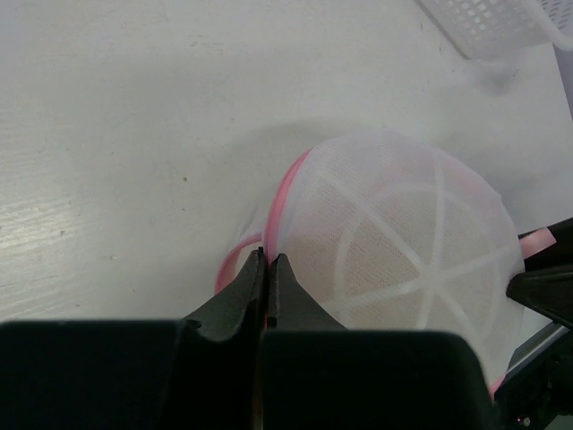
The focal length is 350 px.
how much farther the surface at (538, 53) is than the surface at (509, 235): 32.7 centimeters
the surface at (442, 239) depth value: 16.8 centimeters
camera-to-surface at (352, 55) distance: 35.2 centimeters
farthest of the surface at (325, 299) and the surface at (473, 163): The surface at (473, 163)
